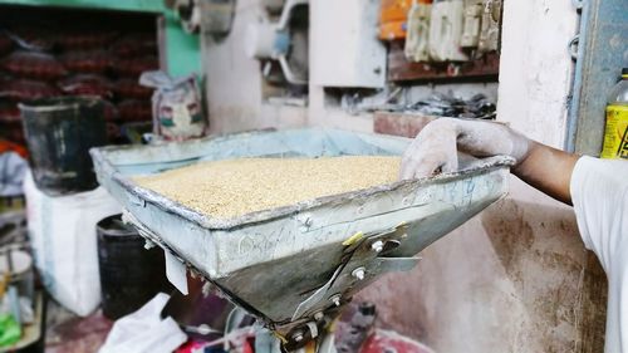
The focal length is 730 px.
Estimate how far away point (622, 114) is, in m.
1.429
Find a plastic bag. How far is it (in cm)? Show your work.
Location: (68, 243)
Opposite edges: (29, 172), (78, 314)
Apparent size = sqrt((78 - 29)**2 + (314 - 172)**2) = 150 px
True size ~ 52.7 cm
Distance from the camera = focal length * true size / apparent size = 730 * 52.7 / 150 = 256.5 cm
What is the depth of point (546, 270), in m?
1.595
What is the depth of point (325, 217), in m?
1.056
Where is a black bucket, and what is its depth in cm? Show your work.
Location: (127, 269)
Opposite edges: (116, 216), (136, 309)
Apparent size = sqrt((136 - 116)**2 + (309 - 216)**2) = 95 px
True size ~ 31.3 cm
Distance from the camera = focal length * true size / apparent size = 730 * 31.3 / 95 = 240.5 cm
